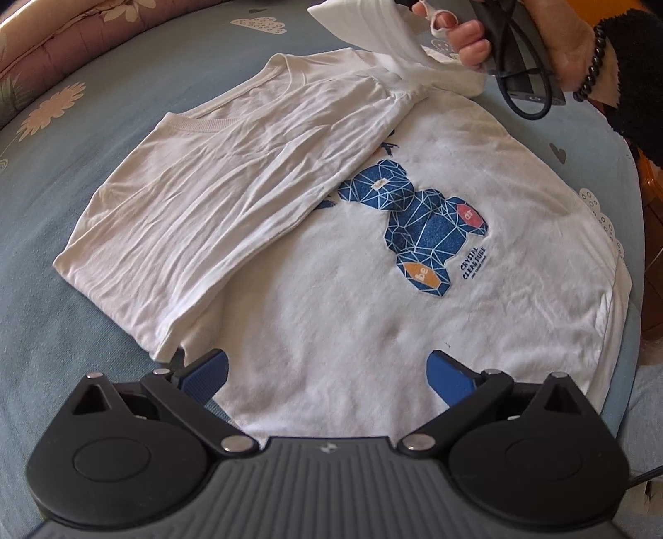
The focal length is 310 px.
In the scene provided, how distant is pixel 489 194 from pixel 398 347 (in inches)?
7.20

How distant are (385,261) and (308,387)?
0.349 feet

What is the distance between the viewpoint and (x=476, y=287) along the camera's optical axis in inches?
8.77

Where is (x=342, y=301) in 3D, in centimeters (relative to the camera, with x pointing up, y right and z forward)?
(-1.4, 1.0, 21.1)

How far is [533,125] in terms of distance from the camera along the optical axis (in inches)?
13.67

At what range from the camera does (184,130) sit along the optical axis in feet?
0.869

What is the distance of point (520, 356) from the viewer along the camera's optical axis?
200 millimetres

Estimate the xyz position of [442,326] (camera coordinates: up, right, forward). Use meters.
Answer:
(-0.033, 0.081, 0.208)

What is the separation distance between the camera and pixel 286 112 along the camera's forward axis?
0.284m

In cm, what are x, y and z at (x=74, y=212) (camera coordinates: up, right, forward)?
(6.5, -24.4, 21.7)

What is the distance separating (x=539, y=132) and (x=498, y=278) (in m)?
0.302

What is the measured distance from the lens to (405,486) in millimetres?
48

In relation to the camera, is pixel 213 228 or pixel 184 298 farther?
pixel 213 228

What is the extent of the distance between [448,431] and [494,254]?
0.214 meters

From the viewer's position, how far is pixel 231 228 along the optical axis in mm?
222

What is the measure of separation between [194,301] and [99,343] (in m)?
0.088

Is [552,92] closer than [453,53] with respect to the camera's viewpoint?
Yes

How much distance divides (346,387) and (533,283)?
0.186m

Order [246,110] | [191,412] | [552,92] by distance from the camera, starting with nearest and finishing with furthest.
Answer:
1. [191,412]
2. [552,92]
3. [246,110]

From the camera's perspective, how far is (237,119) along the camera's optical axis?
27.7 centimetres

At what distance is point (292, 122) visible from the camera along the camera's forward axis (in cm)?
27.8

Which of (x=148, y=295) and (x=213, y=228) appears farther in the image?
(x=213, y=228)

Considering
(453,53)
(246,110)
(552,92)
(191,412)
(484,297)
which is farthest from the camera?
(453,53)
